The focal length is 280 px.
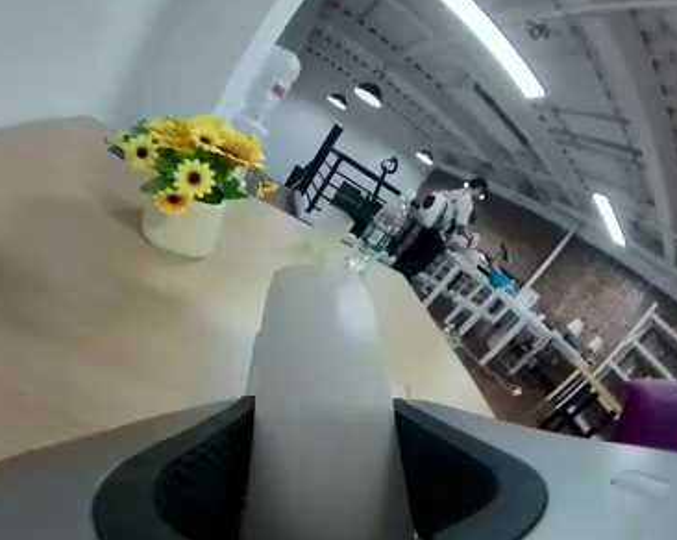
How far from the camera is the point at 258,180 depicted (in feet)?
1.153

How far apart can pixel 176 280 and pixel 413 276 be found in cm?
335.9

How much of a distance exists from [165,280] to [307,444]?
279 millimetres

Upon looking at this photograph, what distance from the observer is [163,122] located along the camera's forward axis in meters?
0.273

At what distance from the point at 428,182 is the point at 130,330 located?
6145 mm

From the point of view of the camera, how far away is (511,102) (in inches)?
120.07

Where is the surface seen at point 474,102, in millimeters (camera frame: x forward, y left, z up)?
(3718, -2105, 2548)

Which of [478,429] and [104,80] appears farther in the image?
[104,80]

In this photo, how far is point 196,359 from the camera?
22.9 centimetres

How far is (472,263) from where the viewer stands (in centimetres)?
327.5

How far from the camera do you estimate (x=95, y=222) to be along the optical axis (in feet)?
0.901

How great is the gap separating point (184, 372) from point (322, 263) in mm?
413

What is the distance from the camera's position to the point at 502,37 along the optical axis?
157.9cm

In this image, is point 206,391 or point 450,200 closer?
point 206,391

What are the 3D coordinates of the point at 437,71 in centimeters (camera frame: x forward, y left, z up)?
(365.8, -154.7, 302.5)

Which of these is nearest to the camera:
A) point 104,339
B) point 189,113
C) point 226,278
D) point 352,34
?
point 104,339

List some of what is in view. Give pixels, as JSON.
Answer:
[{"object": "handset", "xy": [315, 357]}]

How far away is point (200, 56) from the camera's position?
0.711 meters
